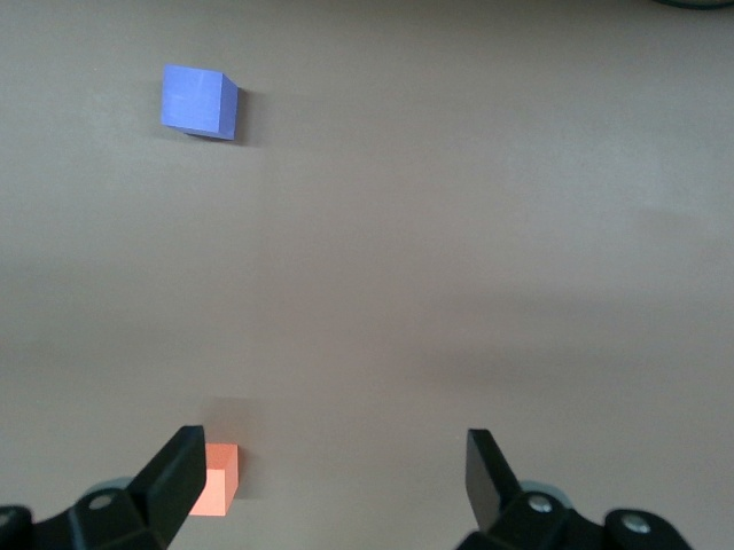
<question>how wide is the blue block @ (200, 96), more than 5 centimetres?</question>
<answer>Yes</answer>
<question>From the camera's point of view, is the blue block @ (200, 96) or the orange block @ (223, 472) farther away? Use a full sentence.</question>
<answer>Out of the orange block @ (223, 472) and the blue block @ (200, 96), the one further from the camera is the orange block.</answer>
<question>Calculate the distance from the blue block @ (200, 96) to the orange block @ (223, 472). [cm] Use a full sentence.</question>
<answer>distance from the blue block @ (200, 96) to the orange block @ (223, 472) is roughly 43.0 centimetres</answer>
